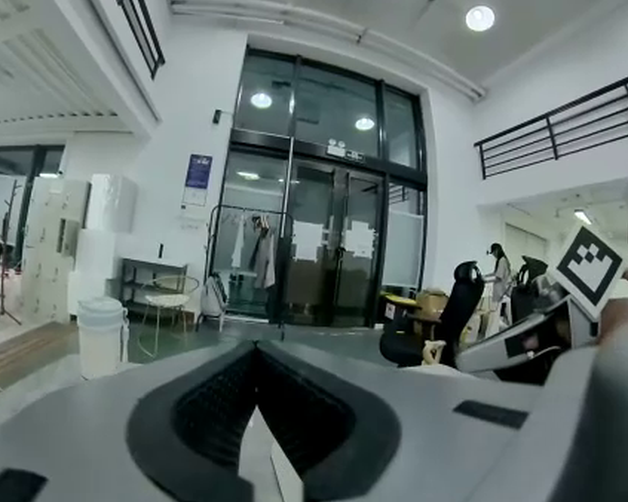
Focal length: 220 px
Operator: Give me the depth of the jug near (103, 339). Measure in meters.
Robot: 0.271 meters
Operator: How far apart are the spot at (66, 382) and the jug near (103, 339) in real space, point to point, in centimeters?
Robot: 14.8 centimeters
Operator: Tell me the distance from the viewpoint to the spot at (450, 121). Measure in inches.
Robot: 149.6 inches
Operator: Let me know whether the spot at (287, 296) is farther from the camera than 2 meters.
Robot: yes
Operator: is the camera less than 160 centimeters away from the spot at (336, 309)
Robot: no
